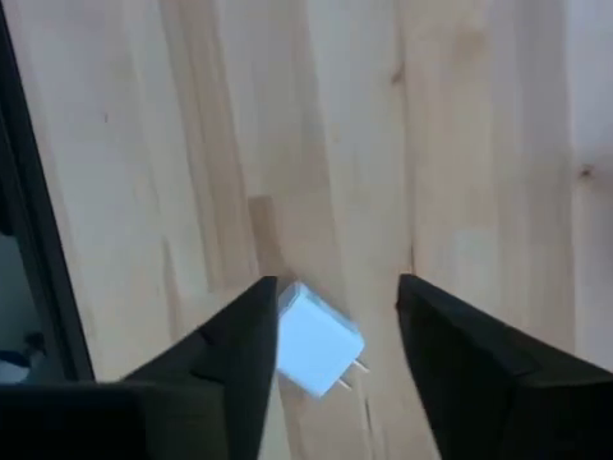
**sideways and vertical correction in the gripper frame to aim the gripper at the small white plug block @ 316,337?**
0.6cm left, 6.7cm down.

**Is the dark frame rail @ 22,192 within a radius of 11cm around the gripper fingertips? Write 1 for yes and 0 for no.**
0

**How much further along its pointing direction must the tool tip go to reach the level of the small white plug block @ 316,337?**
About 7.6cm.

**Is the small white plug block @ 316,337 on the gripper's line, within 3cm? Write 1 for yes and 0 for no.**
0

